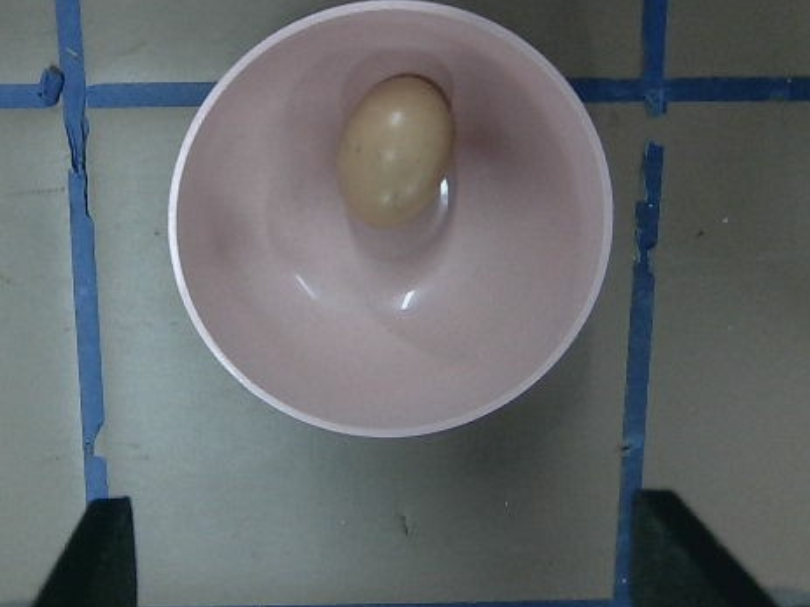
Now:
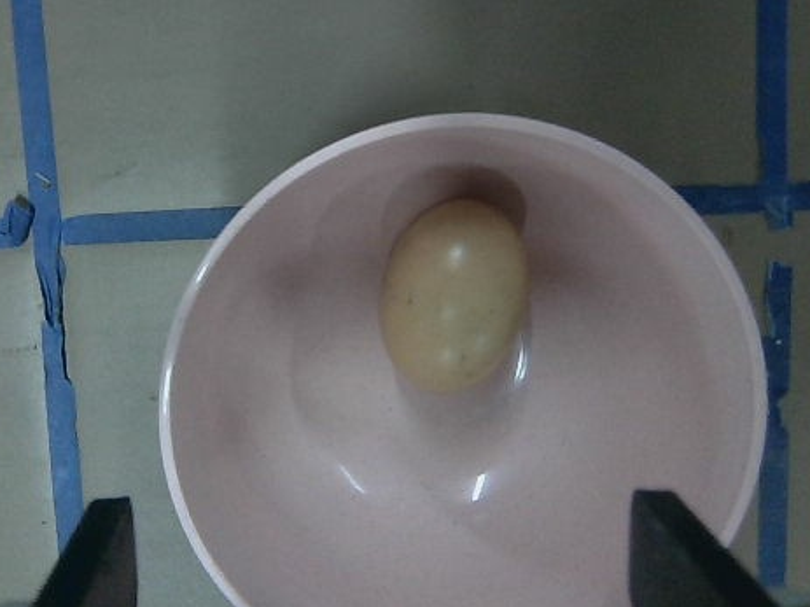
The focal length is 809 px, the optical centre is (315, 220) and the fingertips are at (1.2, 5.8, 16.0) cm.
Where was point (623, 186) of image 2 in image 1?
[521, 63]
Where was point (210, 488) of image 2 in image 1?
[205, 286]
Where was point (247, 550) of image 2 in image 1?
[231, 330]
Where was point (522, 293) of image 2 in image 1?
[444, 149]
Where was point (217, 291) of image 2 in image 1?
[214, 135]
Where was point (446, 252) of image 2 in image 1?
[389, 114]
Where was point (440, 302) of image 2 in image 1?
[381, 152]
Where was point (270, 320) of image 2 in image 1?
[251, 169]
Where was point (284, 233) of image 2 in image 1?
[263, 96]
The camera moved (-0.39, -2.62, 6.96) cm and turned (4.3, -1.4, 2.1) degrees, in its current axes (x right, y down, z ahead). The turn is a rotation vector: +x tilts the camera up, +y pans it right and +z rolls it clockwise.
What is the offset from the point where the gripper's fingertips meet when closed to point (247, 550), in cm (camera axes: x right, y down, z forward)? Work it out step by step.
Same point in image 1: (231, 330)
Lens distortion: small
Without the rotation = (231, 330) rotated by (-4.3, 1.4, -2.1) degrees = (255, 395)
Shift in y = 395 - 550 = -155 px
Pixels from centre = 395 - 220 = 175 px
Depth = (focal length × move down - pixels from centre × move ahead) / shift = (809 × (-2.62) - 175 × 6.96) / (-155) = (-2119.58 - 1218) / (-155) = -3337.58 / (-155) = 21.5 cm
Right of the camera = (x - centre x) × depth / focal length = (247 - 315) × 21.5 / 809 = -1.8 cm
Down from the camera = (y - centre y) × depth / focal length = (550 - 220) × 21.5 / 809 = 8.8 cm
Offset = (right, down, depth) - fingertips = (-1.8, 8.8, 21.5) - (1.2, 5.8, 16.0) = (-3.0, 3.0, 5.5) cm
Would closing now pinch that exact spot? no
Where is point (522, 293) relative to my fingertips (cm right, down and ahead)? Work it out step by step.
Same point in image 1: (444, 149)
Lens distortion: small
Without the rotation = (444, 149) rotated by (-4.3, 1.4, -2.1) degrees = (462, 205)
Shift in y = 205 - 293 = -88 px
Pixels from centre = 205 - 220 = -15 px
Depth = (focal length × move down - pixels from centre × move ahead) / shift = (809 × (-2.62) - (-15) × 6.96) / (-88) = (-2119.58 - (-104.4)) / (-88) = -2015.18 / (-88) = 22.9 cm
Right of the camera = (x - centre x) × depth / focal length = (522 - 315) × 22.9 / 809 = 5.9 cm
Down from the camera = (y - centre y) × depth / focal length = (293 - 220) × 22.9 / 809 = 2.1 cm
Offset = (right, down, depth) - fingertips = (5.9, 2.1, 22.9) - (1.2, 5.8, 16.0) = (4.7, -3.7, 6.9) cm
Would closing now pinch that exact spot? no
